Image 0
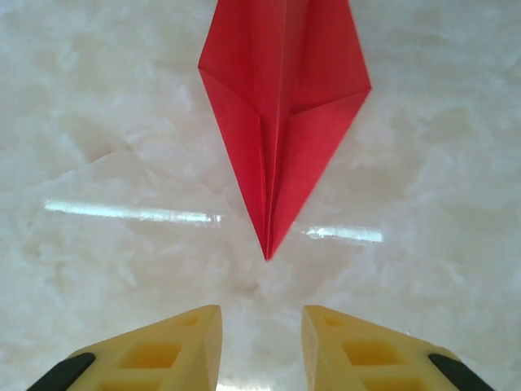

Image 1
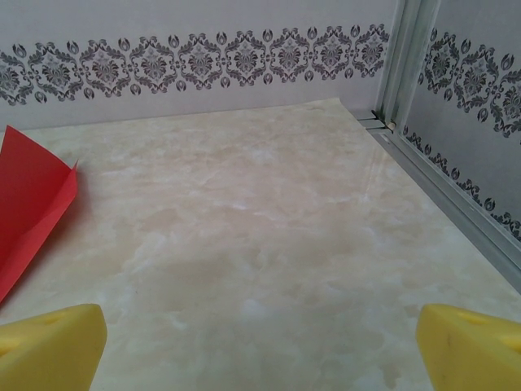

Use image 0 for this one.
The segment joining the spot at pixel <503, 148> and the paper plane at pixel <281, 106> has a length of 16.2 cm.
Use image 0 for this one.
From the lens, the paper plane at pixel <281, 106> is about 19.6 cm away.
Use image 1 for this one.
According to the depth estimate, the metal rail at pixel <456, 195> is 32.8 cm from the camera.
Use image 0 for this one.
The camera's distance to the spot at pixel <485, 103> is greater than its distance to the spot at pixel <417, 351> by 15.7 cm.
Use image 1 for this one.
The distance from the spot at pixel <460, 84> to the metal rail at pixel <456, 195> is 12.0 cm.
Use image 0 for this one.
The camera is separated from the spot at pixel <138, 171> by 21.6 cm.
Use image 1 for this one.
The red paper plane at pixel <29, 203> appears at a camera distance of 27.2 cm.
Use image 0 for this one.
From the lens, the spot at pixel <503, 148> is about 22.3 cm away.
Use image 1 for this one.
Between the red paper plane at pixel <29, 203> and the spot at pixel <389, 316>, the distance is 30.0 cm.
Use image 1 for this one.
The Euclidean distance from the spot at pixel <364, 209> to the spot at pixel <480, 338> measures 22.9 cm.
